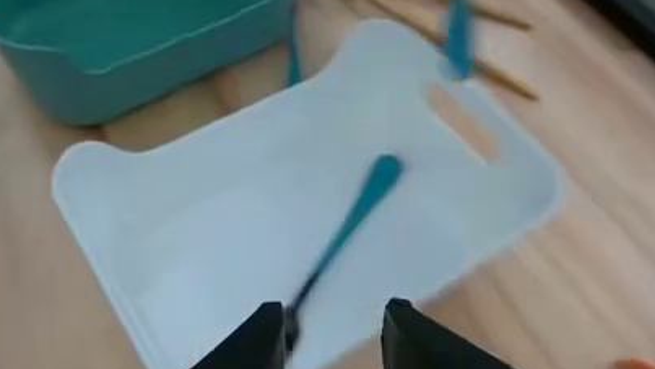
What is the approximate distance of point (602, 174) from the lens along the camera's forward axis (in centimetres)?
35.6

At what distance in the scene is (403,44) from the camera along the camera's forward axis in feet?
0.96

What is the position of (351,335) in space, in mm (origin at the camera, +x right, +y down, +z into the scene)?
(12, 78, 268)

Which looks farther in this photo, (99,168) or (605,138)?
(605,138)

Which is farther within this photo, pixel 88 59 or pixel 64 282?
pixel 88 59

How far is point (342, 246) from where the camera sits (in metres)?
0.30

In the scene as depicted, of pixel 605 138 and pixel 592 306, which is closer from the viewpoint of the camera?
pixel 592 306

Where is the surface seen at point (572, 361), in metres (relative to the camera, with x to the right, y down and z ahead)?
(0.128, 0.093, 0.278)

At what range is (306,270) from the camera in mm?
287

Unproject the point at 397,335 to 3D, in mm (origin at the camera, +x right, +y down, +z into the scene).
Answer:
(12, 27, 92)

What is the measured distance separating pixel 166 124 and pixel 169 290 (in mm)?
116

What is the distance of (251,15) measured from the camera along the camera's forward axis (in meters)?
0.33

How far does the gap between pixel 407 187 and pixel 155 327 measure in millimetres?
167

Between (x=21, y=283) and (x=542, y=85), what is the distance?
1.194ft

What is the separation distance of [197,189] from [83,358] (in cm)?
11.0

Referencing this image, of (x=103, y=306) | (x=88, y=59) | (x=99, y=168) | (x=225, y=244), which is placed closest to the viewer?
(x=99, y=168)

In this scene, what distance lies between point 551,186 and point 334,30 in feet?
0.73

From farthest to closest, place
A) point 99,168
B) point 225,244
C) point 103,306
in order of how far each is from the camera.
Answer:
point 225,244 → point 103,306 → point 99,168

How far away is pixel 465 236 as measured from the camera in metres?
0.31

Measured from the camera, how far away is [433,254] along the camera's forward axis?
301 mm

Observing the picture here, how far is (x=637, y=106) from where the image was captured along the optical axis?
1.298ft

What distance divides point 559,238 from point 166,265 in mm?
231

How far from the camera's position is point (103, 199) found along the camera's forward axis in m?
0.24
